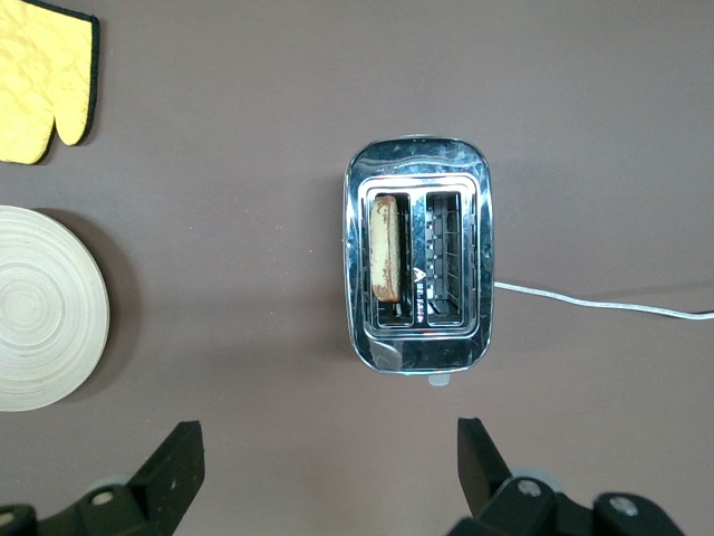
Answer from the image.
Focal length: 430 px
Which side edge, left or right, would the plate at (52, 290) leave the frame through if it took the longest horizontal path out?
right
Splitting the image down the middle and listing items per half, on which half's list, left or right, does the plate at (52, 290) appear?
left
